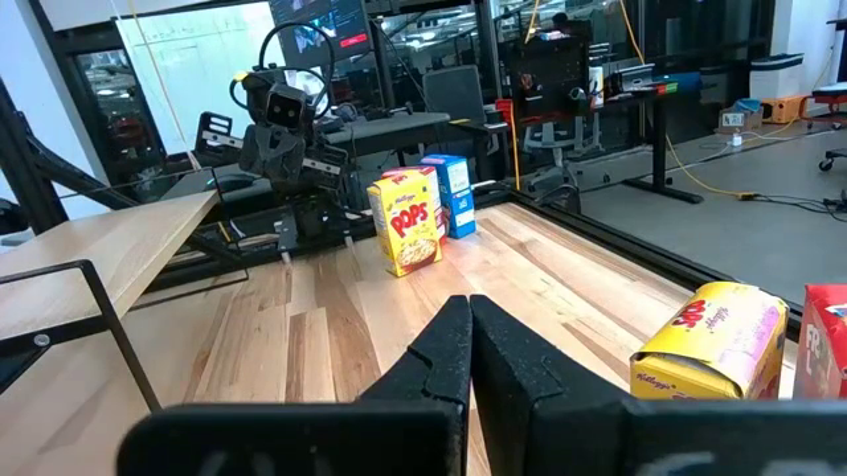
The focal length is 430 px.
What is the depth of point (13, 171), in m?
0.591
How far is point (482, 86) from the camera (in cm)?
356.9
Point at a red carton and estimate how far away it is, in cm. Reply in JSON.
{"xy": [822, 352], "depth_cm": 18.8}
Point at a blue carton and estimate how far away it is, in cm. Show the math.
Position in the image: (451, 164)
Endpoints: (441, 155), (470, 233)
Apparent size = √((470 − 441)² + (233 − 155)²) = 83 px
True size ≈ 13.4 cm
Depth = focal length × true size / apparent size = 430 × 13.4 / 83 = 69.4 cm
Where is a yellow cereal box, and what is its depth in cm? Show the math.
Position in the image: (399, 193)
Endpoints: (398, 175), (421, 266)
Apparent size = √((421 − 398)² + (266 − 175)²) = 94 px
True size ≈ 13.3 cm
Depth = focal length × true size / apparent size = 430 × 13.3 / 94 = 60.8 cm
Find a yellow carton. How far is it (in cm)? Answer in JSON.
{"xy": [710, 357], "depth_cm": 16.7}
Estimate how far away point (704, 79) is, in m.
3.842
